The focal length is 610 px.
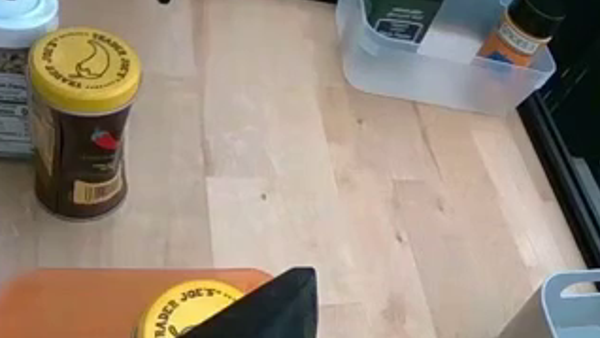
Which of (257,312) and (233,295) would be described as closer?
(257,312)

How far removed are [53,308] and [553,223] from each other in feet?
1.236

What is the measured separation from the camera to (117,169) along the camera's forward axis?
1.194 ft

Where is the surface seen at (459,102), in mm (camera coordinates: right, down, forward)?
(144, -60, 541)

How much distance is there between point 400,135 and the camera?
50.6 centimetres

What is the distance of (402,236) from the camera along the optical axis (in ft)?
1.445

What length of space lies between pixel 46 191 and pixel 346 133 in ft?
0.711

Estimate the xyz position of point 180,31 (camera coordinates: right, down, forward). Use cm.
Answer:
(-9.0, -10.7, 50.8)

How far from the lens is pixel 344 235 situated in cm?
42.8

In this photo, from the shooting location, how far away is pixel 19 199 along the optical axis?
1.254 ft

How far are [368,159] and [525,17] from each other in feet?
0.579

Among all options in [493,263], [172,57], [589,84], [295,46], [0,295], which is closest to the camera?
[0,295]

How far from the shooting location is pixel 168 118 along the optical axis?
17.70 inches

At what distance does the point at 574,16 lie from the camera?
1396 mm

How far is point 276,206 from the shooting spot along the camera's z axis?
0.427 meters

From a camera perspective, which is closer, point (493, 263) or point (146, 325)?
point (146, 325)

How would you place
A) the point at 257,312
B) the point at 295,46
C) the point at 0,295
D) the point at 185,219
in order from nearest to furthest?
1. the point at 257,312
2. the point at 0,295
3. the point at 185,219
4. the point at 295,46

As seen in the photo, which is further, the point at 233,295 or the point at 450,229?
the point at 450,229

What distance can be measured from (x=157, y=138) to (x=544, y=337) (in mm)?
280

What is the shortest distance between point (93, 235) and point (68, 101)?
102mm

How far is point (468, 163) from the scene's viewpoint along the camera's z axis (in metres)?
0.508

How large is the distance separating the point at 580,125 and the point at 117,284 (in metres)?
1.724

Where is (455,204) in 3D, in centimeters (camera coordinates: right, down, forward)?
(12.4, 2.9, 47.5)
